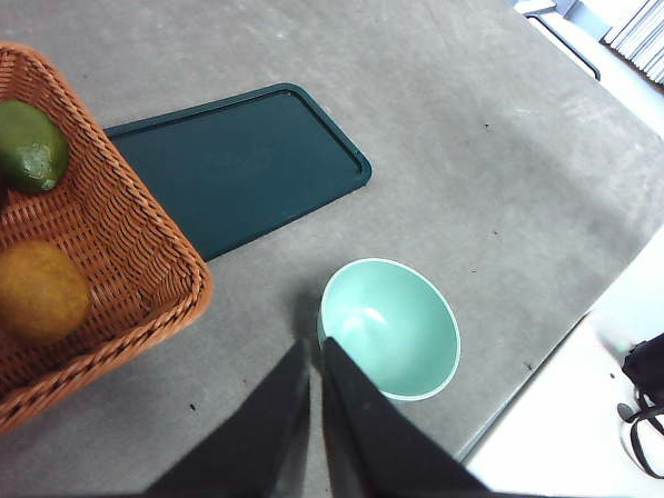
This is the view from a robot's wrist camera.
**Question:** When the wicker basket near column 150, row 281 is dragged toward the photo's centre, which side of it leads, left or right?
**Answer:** Right.

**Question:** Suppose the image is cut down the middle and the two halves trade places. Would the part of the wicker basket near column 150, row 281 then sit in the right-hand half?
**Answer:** Yes.

